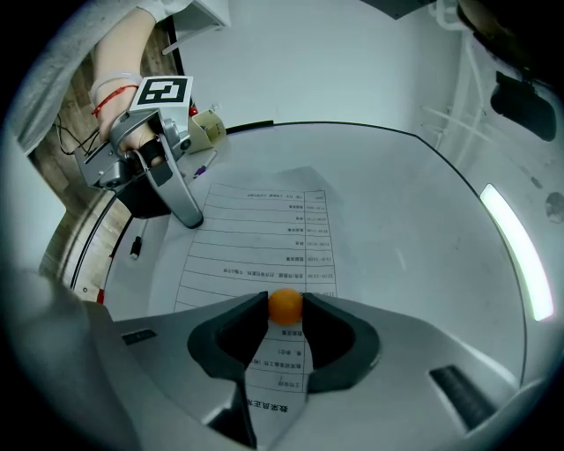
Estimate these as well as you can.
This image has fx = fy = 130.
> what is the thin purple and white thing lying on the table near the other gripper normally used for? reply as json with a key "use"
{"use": "writing"}
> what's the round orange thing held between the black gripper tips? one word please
ball
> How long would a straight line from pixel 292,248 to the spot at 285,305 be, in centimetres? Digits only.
5.4
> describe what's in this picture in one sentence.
a gripper holds a small orange ball over a white table with a printed sheet of paper on it, while a person's hand works a second gripper with a black and white marker on the left.
